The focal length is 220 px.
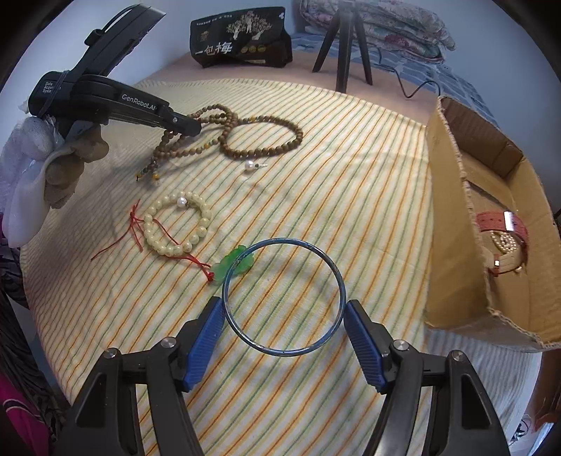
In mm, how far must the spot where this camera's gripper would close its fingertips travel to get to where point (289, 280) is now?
15

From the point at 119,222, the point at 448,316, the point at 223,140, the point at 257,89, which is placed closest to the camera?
the point at 448,316

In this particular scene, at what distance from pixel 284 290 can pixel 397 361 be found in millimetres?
81

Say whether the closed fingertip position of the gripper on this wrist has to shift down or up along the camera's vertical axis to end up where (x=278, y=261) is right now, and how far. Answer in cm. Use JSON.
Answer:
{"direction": "up", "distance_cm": 2.5}

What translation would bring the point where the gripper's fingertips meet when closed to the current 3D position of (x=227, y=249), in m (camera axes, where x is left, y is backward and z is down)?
(0.038, -0.015, -0.032)

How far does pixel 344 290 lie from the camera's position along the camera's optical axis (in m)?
0.12

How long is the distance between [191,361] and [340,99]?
0.33m

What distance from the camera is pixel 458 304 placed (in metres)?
0.08

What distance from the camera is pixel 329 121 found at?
0.695ft

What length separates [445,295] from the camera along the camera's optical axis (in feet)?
0.32

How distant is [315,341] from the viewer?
0.12 meters

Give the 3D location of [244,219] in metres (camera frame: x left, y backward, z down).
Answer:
(0.027, -0.155, -0.018)

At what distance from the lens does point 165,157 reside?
0.19m

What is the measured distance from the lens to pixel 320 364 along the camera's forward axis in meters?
0.11

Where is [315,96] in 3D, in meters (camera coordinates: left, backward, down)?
(-0.046, -0.245, -0.202)

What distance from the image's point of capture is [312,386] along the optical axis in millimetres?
104

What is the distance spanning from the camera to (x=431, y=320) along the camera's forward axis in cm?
10.8

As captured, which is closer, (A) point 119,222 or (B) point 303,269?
(B) point 303,269

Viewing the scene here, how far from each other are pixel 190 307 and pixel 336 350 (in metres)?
0.10

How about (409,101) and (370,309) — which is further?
(409,101)

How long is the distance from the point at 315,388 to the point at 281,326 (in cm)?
4.4

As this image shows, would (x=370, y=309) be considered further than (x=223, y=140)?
No

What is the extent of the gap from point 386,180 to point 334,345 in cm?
14.2

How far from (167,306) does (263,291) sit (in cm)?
6.6

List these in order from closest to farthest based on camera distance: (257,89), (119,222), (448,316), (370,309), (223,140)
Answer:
(448,316), (370,309), (119,222), (223,140), (257,89)

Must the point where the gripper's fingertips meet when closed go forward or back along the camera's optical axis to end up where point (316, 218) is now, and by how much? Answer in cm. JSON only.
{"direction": "forward", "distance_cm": 2.4}

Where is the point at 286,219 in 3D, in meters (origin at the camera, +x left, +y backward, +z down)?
(-0.003, -0.154, -0.017)
